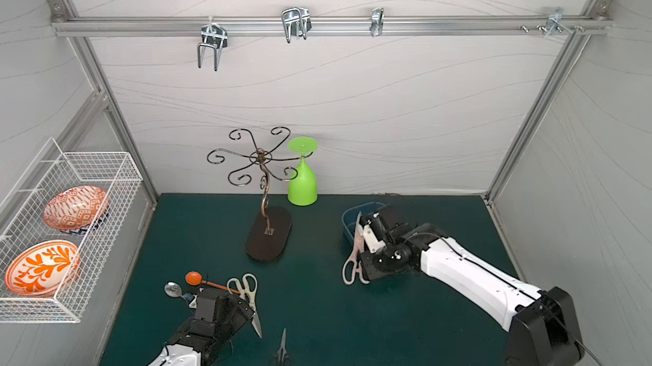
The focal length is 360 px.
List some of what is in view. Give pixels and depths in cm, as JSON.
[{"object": "small black scissors", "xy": [280, 361], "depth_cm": 87.2}, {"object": "orange patterned plate", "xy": [54, 264], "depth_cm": 65.3}, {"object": "green plastic goblet", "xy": [303, 183], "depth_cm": 94.5}, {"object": "copper cup holder stand", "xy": [268, 239], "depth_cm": 110.8}, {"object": "white hello kitty spoon", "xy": [173, 289], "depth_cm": 98.8}, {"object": "orange patterned bowl", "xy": [71, 209], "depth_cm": 73.6}]
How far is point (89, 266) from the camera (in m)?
0.63
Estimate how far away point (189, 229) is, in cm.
114.8
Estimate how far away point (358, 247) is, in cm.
91.4
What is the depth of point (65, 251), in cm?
65.4
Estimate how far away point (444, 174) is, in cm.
121.1
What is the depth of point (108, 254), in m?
0.69
